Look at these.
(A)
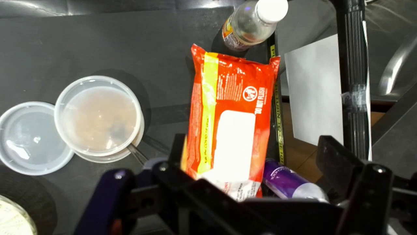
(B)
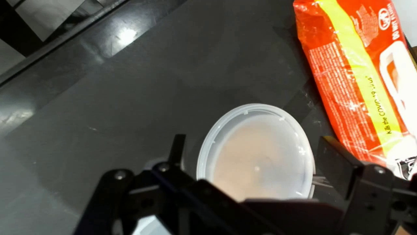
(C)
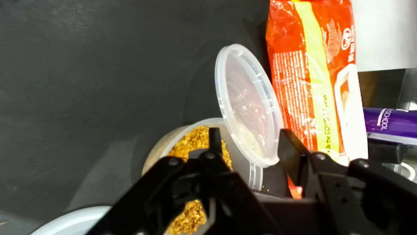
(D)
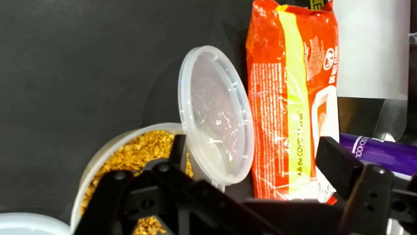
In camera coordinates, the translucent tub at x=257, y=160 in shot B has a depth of 23.9 centimeters.
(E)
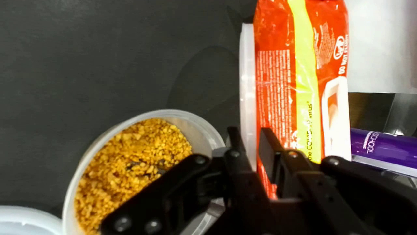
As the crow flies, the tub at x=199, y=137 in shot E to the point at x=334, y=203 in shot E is 11.8 centimeters.
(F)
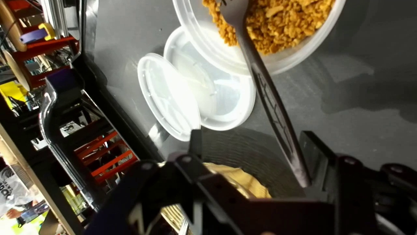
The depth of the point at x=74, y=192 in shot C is 17.7 centimeters.
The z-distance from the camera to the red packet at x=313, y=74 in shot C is 24.5 centimeters.
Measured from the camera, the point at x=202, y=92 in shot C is 23.2 centimeters away.
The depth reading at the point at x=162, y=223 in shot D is 11.0 centimeters.
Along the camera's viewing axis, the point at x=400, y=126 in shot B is 26.9 centimeters out.
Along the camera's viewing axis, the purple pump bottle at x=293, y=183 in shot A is 34.3 centimeters out.
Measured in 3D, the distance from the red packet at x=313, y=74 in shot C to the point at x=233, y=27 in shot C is 9.5 centimeters.
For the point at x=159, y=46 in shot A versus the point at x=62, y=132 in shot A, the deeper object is the point at x=159, y=46 in shot A.
